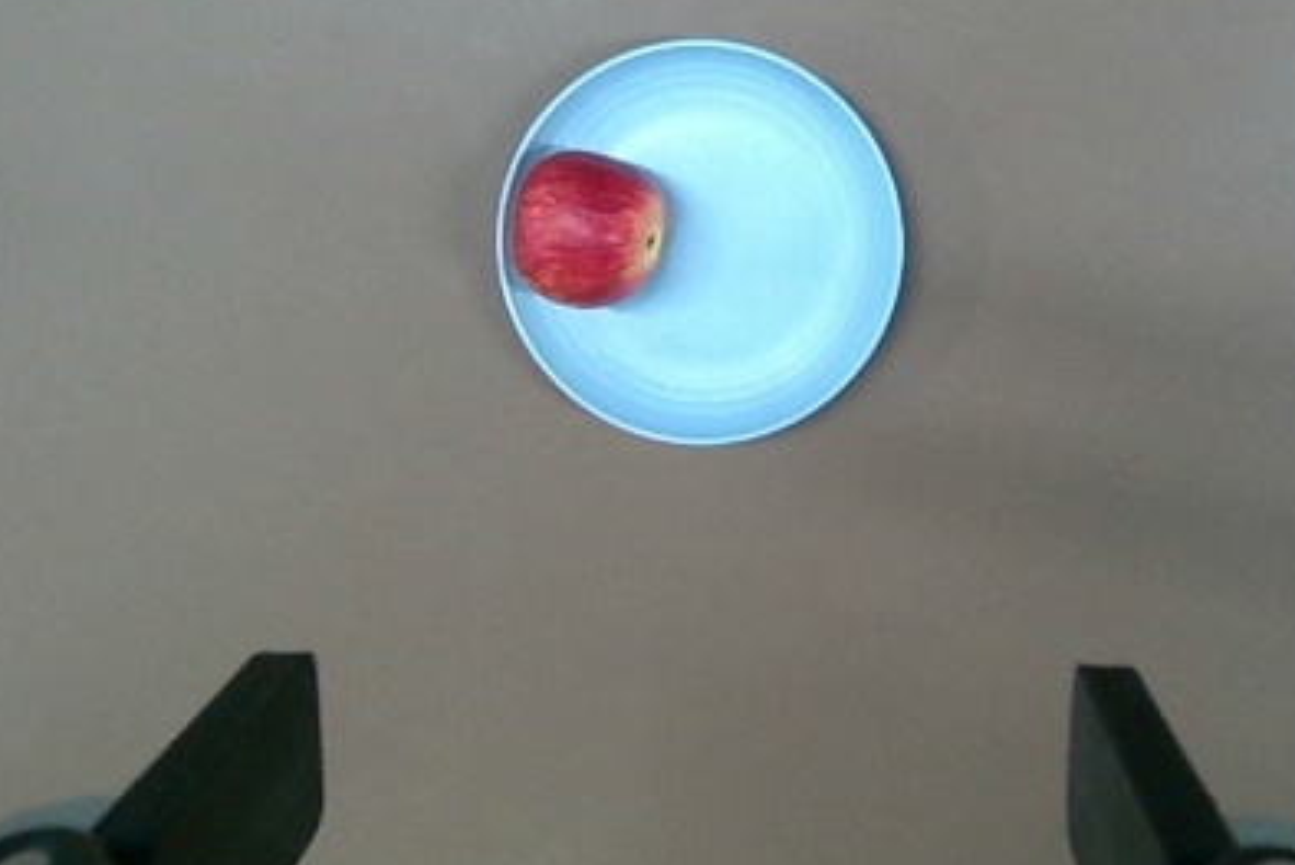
Q1. will need to grip the apple, how wide is it
Measure in inches.
A1. It measures about 2.8 in.

